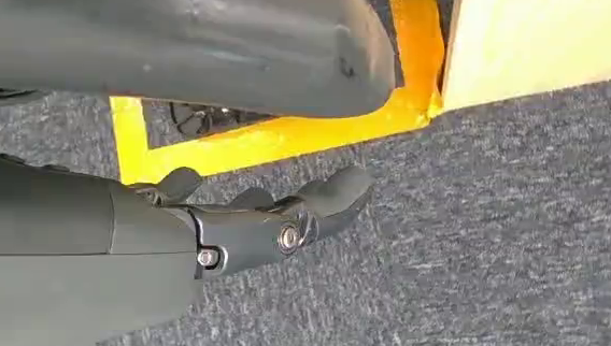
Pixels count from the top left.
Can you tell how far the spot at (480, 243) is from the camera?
60.7 centimetres

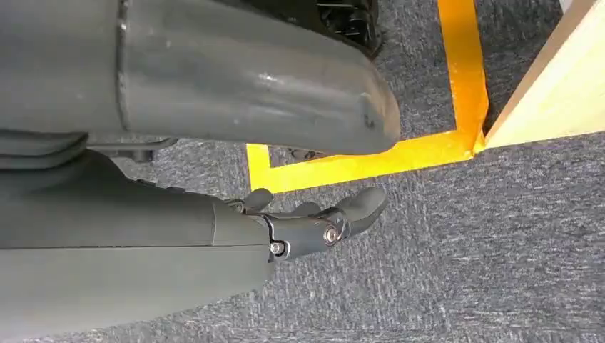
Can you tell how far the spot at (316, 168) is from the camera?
67.4 centimetres

